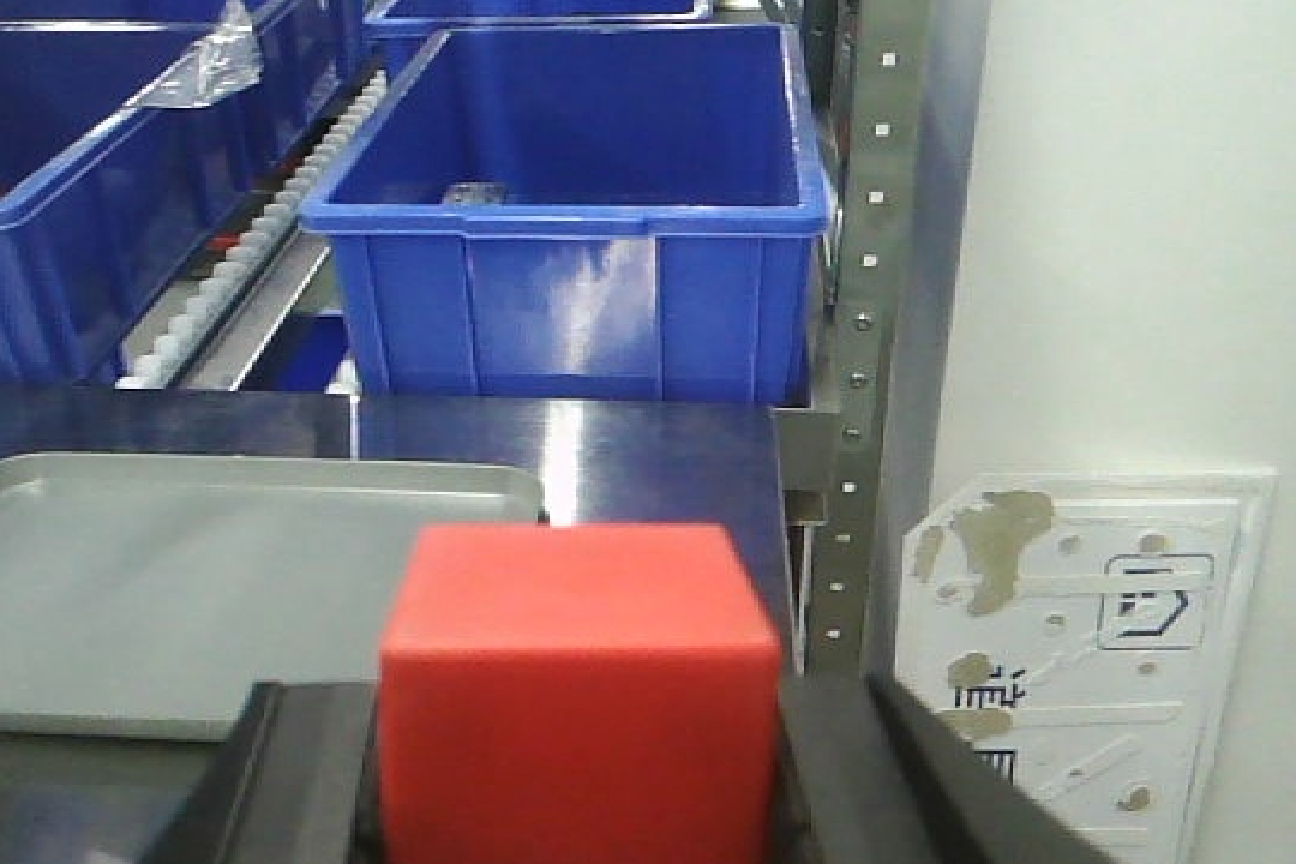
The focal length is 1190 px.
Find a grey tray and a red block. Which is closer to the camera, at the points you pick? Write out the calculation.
Grey tray: at (116, 596), depth ≈ 60.0 cm
Red block: at (579, 680), depth ≈ 9.6 cm
Compare the depths: 9.6 < 60.0
Answer: red block
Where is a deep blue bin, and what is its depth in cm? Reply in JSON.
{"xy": [20, 286], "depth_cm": 84.2}
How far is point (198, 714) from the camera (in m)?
0.518
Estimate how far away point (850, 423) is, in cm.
93.7
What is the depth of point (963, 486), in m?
1.025
